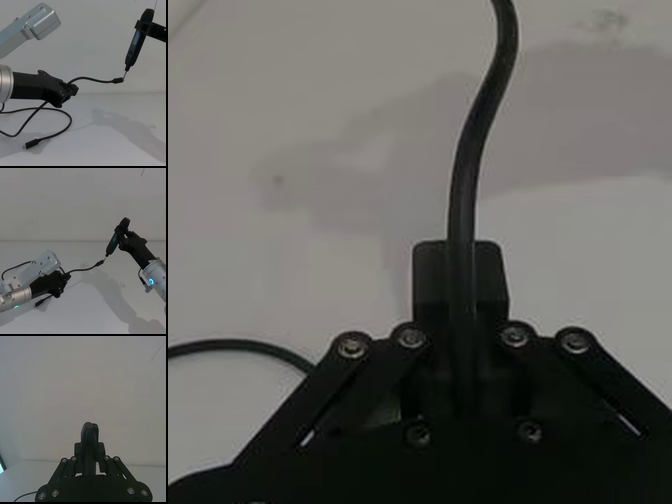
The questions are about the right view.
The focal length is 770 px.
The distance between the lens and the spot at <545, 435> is 11.3 cm.
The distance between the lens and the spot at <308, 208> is 37.6 cm.
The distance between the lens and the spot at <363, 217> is 36.3 cm.
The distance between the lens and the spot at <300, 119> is 41.3 cm.
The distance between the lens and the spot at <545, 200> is 33.7 cm.
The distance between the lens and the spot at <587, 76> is 37.1 cm.
